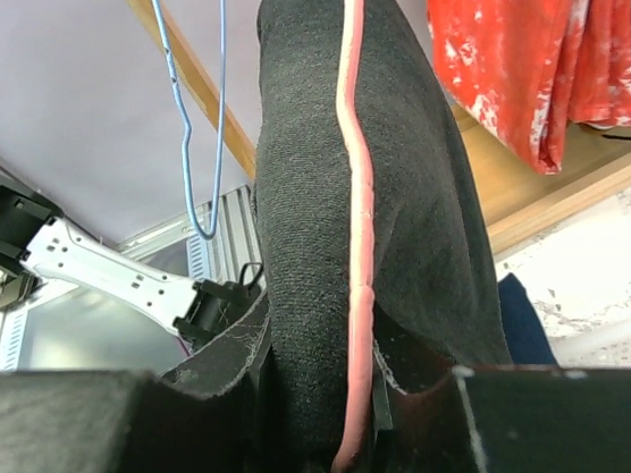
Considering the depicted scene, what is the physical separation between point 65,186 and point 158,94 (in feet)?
0.763

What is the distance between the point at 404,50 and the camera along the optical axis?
0.159 meters

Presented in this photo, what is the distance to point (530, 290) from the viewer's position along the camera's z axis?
541 millimetres

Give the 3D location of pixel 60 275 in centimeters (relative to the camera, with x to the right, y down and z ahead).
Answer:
(-29.0, 4.4, 50.8)

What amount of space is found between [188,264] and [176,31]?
0.475 m

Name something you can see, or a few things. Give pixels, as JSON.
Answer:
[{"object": "pink hanger", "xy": [354, 182]}, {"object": "blue hanger", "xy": [223, 58]}]

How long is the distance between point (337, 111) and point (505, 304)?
1.039 ft

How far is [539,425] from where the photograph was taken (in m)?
0.036

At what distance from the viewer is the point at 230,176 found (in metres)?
0.804

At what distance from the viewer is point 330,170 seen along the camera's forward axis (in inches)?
4.34

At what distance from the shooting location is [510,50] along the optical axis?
0.440m

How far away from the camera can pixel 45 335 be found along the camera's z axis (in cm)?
78.9

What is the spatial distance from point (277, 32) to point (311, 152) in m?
0.060

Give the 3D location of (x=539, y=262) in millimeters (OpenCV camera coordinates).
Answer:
(285, 33, 557)

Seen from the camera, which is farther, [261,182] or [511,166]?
[511,166]

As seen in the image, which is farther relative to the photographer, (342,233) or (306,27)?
(306,27)

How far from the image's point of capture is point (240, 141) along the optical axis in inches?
16.88

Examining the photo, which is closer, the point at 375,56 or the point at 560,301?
the point at 375,56
